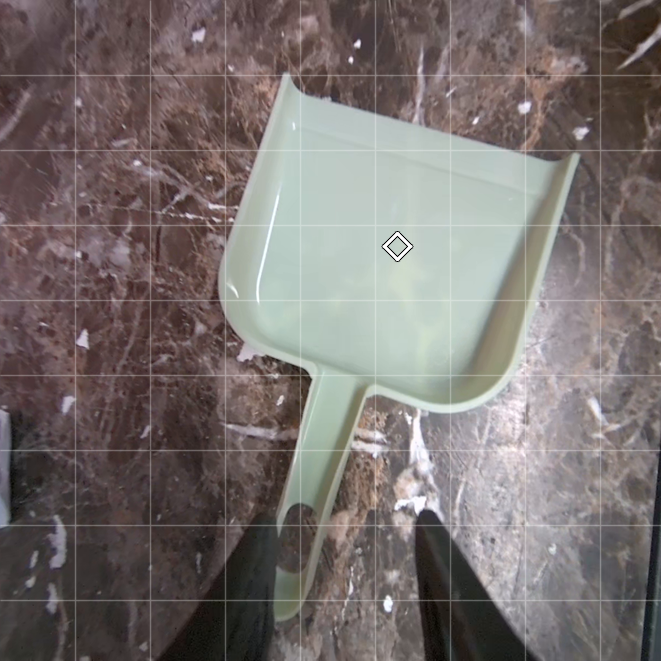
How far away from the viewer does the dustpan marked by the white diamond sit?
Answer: about 16.5 centimetres
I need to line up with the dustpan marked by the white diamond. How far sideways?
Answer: right by 2.6 centimetres
